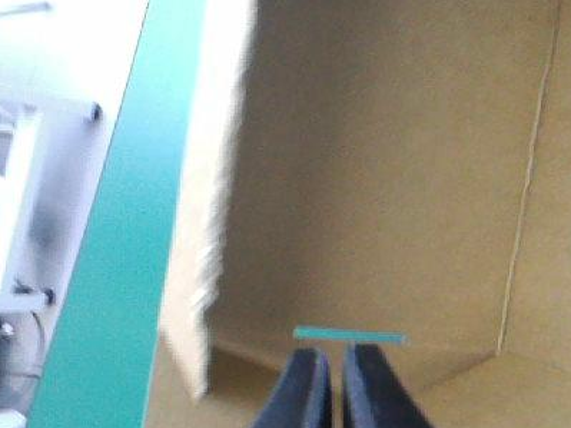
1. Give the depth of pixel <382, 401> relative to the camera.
Approximately 96mm.
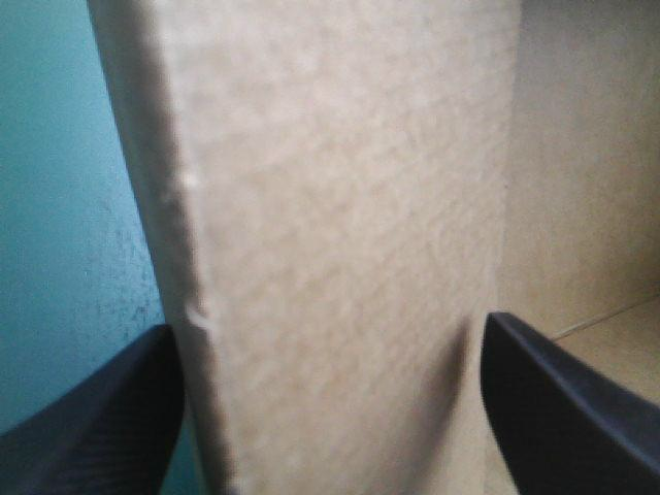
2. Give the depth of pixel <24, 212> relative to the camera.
Approximately 359mm.
